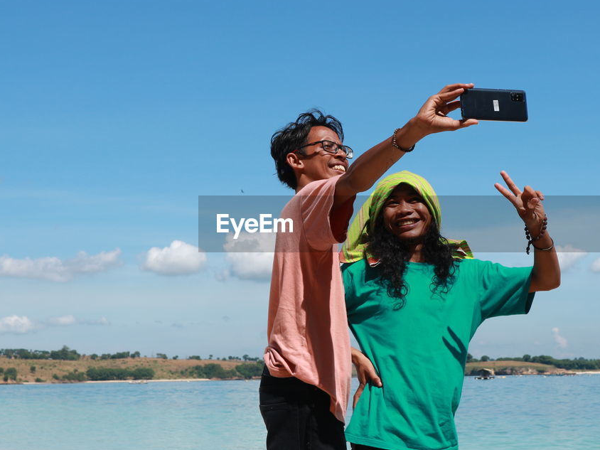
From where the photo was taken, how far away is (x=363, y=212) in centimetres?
291

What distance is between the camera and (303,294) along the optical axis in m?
2.22

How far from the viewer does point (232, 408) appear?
126ft

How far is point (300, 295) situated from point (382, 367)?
0.53 metres

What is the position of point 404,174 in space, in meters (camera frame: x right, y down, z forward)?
(0.36, -0.17, 2.75)

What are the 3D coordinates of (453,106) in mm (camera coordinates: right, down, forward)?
(365, -281, 1888)

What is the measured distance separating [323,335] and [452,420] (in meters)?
0.66

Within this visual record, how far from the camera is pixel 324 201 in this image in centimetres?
196

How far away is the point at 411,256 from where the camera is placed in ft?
9.22

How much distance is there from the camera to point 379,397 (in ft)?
8.45

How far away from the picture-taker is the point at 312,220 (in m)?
2.03

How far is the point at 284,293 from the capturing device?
2.23 meters

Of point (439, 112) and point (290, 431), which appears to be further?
point (290, 431)

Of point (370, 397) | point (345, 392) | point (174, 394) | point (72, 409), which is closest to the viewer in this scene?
point (345, 392)

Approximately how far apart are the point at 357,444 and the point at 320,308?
597 millimetres

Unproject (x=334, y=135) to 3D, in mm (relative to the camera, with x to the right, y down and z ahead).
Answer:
(112, -289, 2591)

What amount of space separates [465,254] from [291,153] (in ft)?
2.51

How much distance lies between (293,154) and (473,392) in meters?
59.9

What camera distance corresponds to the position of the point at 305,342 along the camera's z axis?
2.22 metres

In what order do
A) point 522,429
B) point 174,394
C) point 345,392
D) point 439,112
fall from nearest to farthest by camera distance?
point 439,112
point 345,392
point 522,429
point 174,394

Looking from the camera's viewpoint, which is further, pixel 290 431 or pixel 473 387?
pixel 473 387

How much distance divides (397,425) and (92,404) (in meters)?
46.5

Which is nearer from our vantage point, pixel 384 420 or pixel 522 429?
pixel 384 420
